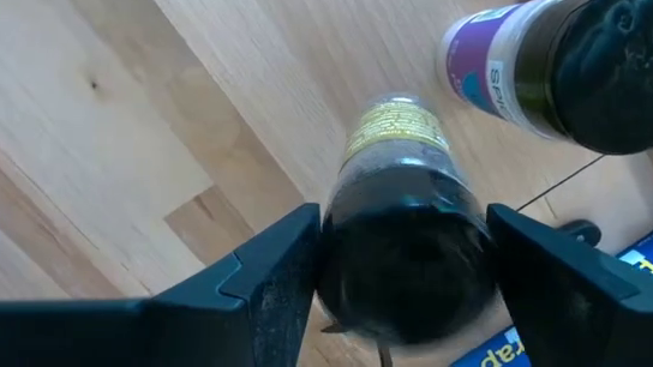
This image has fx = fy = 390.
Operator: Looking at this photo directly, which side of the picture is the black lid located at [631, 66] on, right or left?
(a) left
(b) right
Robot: b
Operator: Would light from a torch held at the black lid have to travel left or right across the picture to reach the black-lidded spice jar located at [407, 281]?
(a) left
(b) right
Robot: a
